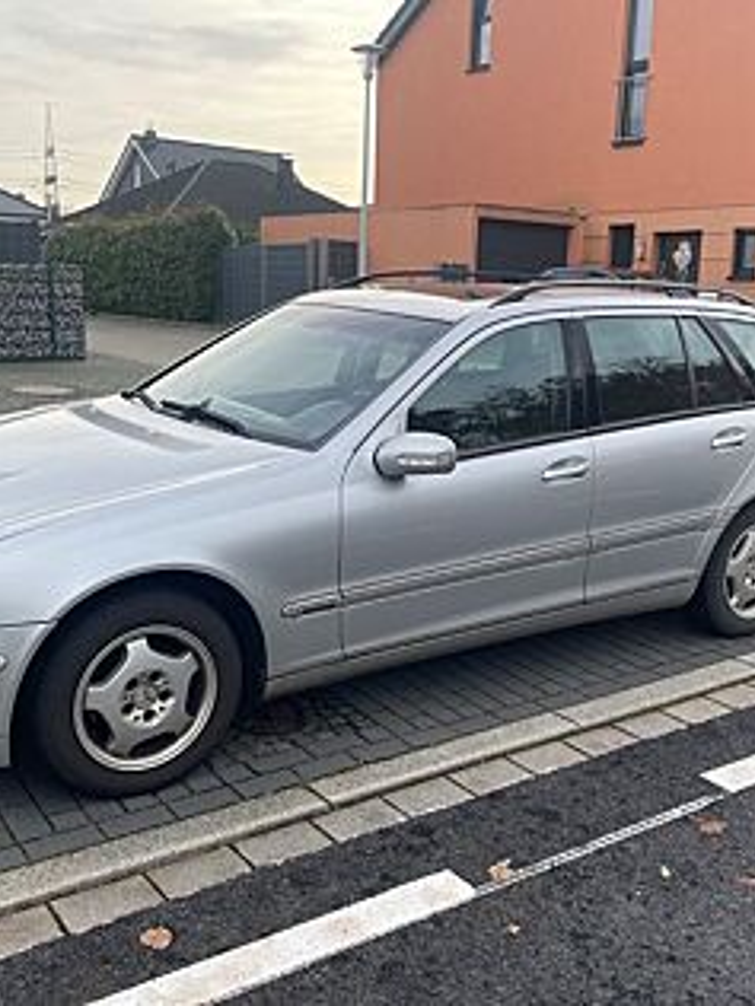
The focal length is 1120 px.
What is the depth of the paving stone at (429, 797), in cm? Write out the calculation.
Opposite edges: (386, 799), (472, 795)
True size: about 27.4 cm
Apparent size = sqrt((472 - 386)^2 + (799 - 795)^2) = 86 px
Depth = focal length * true size / apparent size = 1120 * 27.4 / 86 = 356.8 cm
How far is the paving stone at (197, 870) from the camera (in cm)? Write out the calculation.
Opposite edges: (156, 887), (242, 857)
True size: about 25.2 cm
Apparent size = sqrt((242 - 156)^2 + (887 - 857)^2) = 91 px
Depth = focal length * true size / apparent size = 1120 * 25.2 / 91 = 310.2 cm
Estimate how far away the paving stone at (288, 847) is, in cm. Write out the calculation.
Opposite edges: (244, 857), (322, 832)
True size: about 24.0 cm
Apparent size = sqrt((322 - 244)^2 + (857 - 832)^2) = 82 px
Depth = focal length * true size / apparent size = 1120 * 24.0 / 82 = 327.8 cm
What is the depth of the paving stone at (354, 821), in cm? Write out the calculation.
Opposite edges: (314, 822), (406, 819)
True size: about 28.2 cm
Apparent size = sqrt((406 - 314)^2 + (822 - 819)^2) = 92 px
Depth = focal length * true size / apparent size = 1120 * 28.2 / 92 = 343.3 cm
